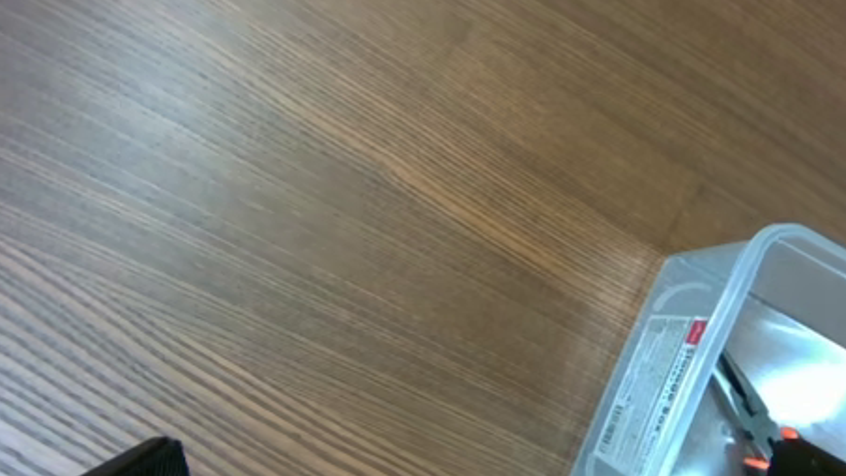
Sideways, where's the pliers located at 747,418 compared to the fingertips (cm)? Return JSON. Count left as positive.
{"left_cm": -15.8}

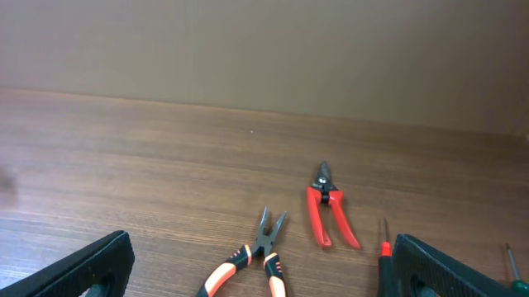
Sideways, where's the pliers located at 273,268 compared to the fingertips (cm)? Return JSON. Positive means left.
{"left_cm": -1.0}

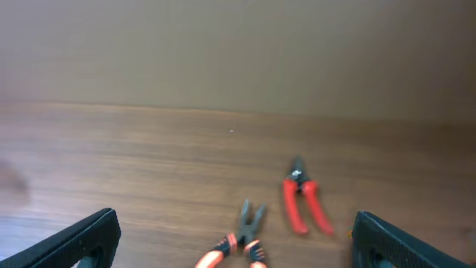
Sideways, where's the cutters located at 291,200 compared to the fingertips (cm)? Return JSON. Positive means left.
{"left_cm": -7.6}

